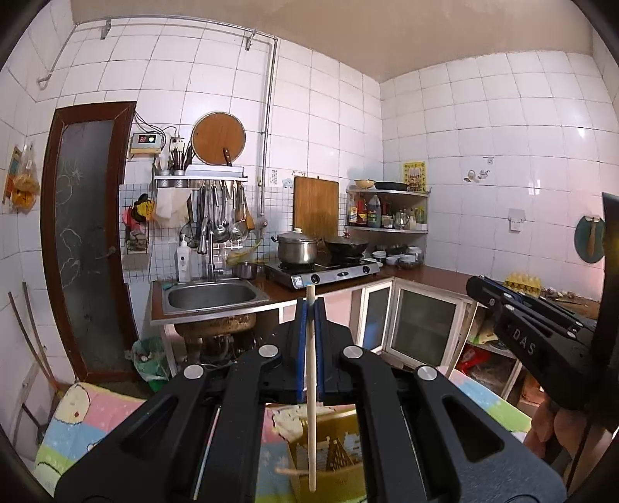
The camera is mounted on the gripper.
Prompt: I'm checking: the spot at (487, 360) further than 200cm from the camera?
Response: no

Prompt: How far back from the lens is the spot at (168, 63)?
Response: Depth: 105.0cm.

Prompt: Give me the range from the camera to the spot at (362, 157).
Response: It's 216.7cm away.

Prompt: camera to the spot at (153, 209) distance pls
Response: It's 108.5cm away.

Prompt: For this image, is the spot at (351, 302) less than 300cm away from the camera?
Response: yes

